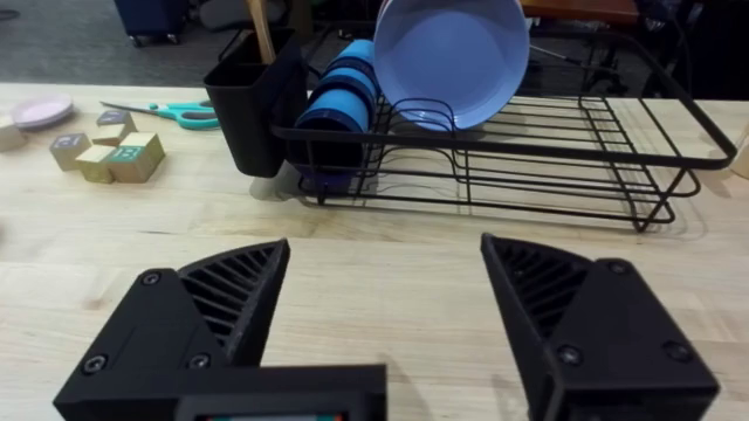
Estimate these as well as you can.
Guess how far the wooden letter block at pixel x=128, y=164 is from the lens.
45.6 cm
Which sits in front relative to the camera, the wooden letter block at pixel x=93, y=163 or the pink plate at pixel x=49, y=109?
The wooden letter block
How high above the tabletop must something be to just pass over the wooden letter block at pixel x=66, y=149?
3.1 cm
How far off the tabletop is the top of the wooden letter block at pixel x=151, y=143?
3.0 cm
